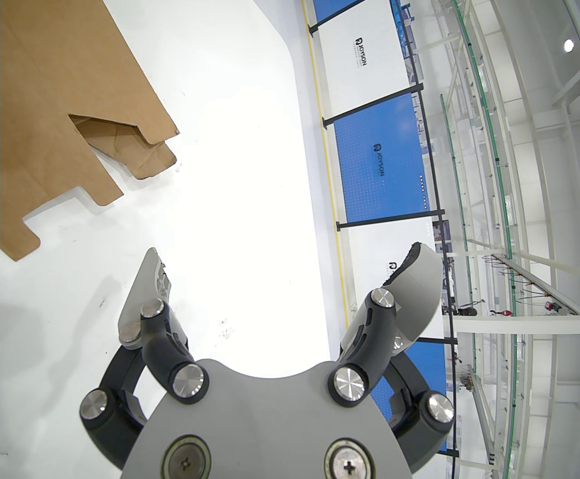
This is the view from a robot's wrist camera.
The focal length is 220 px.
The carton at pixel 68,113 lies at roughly 13.6 centimeters from the camera.
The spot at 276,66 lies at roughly 43.0 centimeters from the camera.
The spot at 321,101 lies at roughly 272.2 centimeters from the camera.
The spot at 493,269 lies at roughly 367.9 centimeters from the camera.
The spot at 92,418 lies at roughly 6.3 centimeters from the camera.
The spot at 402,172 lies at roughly 240.1 centimeters from the camera.
